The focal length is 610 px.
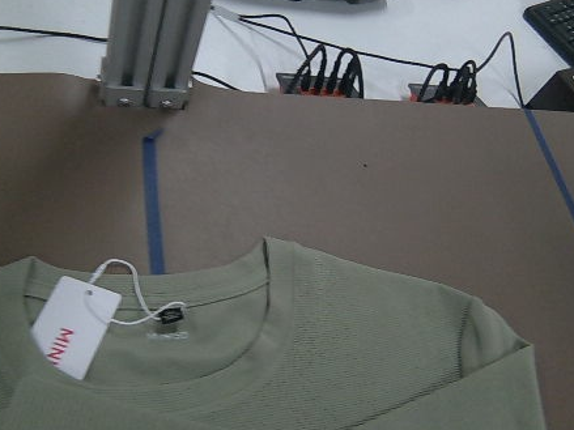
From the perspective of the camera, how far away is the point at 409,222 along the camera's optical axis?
0.457 meters

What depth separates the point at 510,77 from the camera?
70.5 cm

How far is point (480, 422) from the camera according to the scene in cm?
38.3

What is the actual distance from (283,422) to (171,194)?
0.164 metres

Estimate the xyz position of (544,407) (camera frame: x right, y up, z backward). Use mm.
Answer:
(172, -128, -404)

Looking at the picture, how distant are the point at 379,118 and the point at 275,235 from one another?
0.161 meters

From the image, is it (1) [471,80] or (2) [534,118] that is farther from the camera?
(1) [471,80]

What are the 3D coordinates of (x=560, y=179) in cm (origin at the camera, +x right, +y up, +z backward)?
(24.3, 3.1, -53.7)

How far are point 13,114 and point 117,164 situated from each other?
0.075 m

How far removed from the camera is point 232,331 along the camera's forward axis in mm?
367

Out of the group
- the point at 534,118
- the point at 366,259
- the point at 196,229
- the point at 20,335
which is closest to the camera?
the point at 20,335

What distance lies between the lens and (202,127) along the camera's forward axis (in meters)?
0.448

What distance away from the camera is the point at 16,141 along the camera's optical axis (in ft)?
1.296

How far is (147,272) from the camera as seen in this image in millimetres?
371

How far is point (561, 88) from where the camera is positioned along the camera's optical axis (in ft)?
2.068

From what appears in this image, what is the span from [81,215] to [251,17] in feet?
1.202

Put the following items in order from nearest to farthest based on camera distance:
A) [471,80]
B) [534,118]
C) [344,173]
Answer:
1. [344,173]
2. [534,118]
3. [471,80]

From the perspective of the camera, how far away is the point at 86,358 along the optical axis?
0.333 metres

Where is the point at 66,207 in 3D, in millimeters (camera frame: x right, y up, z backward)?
(-137, 5, -379)

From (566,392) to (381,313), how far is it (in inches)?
5.59

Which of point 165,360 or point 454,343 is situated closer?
point 165,360

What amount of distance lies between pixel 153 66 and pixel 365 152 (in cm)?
17.6
